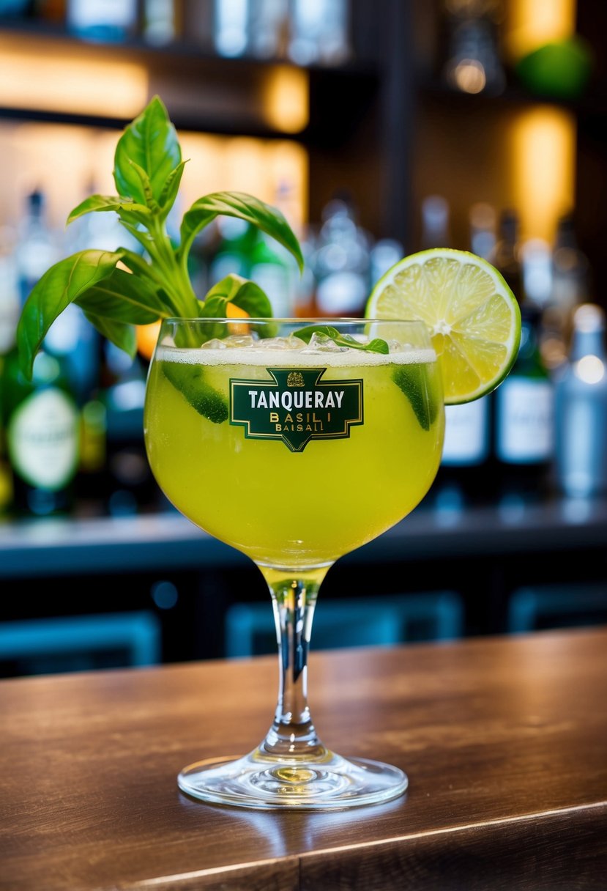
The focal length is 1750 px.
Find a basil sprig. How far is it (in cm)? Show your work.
Location: (161, 262)
Endpoints: (20, 361), (241, 193)
Size in pixels = sqrt((241 - 20)**2 + (361 - 193)**2) = 278 px
Physical size ~ 10.9 cm
Depth = focal length * physical size / size in pixels = 1750 * 10.9 / 278 = 68.6 cm
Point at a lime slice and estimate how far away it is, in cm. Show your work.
Location: (455, 316)
Endpoints: (406, 256), (506, 374)
Size in pixels = sqrt((506 - 406)**2 + (374 - 256)**2) = 155 px
Physical size ~ 6.4 cm
Depth = focal length * physical size / size in pixels = 1750 * 6.4 / 155 = 72.3 cm
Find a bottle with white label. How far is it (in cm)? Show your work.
Location: (525, 418)
Endpoints: (521, 496), (531, 304)
Size in pixels = sqrt((531 - 521)**2 + (496 - 304)**2) = 192 px
Physical size ~ 15.3 cm
Depth = focal length * physical size / size in pixels = 1750 * 15.3 / 192 = 139.5 cm
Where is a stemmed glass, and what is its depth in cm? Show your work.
Location: (293, 497)
Endpoints: (293, 319), (293, 807)
Size in pixels = 807 - 319 = 488 px
Physical size ~ 18.8 cm
Depth = focal length * physical size / size in pixels = 1750 * 18.8 / 488 = 67.4 cm
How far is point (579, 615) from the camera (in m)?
1.33
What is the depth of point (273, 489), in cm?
67.0
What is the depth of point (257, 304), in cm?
70.7
